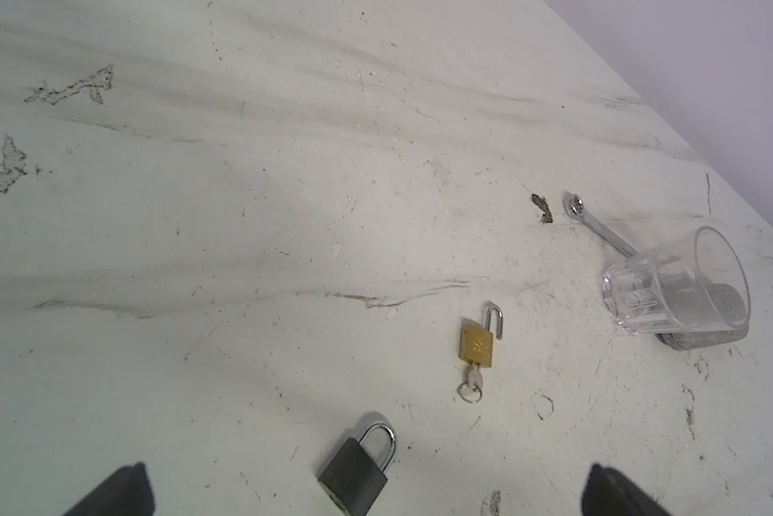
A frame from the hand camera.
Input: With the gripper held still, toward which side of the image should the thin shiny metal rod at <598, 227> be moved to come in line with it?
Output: left
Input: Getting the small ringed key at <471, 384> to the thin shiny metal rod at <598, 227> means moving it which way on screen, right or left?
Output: right
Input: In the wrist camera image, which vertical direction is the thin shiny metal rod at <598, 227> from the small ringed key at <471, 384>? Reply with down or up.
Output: up
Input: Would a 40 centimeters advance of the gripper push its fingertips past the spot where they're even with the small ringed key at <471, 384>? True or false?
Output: true
